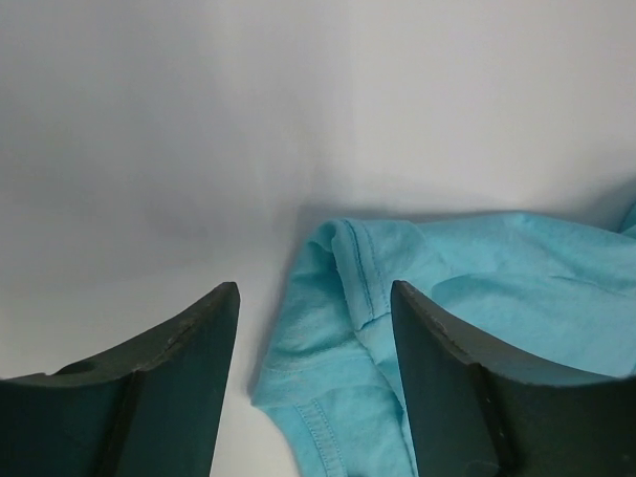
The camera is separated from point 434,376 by 96 mm.
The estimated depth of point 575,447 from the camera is 49 mm.
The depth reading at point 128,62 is 136 mm.
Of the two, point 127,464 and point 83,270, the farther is point 83,270.
